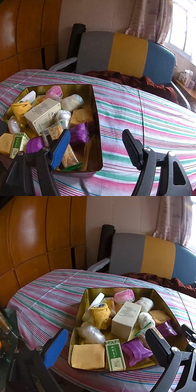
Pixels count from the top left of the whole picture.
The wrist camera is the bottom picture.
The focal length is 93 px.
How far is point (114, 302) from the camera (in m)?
0.348
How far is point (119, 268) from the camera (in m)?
1.035
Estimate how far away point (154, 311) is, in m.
0.271
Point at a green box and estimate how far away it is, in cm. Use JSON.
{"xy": [114, 354], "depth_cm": 16.2}
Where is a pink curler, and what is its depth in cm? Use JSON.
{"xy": [124, 296], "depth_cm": 29.8}
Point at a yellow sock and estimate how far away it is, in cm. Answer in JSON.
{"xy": [101, 315], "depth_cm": 21.3}
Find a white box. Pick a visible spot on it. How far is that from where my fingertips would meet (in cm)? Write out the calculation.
Where the fingertips would meet: pixel (106, 325), depth ≈ 13.1 cm
White box: pixel (125, 319), depth ≈ 21.2 cm
Forward = object depth - fingertip depth = 21.2 - 13.1 = 8.1 cm
Right of the fingertips ≈ 4.6 cm
Down from the fingertips ≈ 0.9 cm
Total distance = √(forward² + right² + down²) = √(8.1² + 4.6² + 0.9²) = 9.4 cm
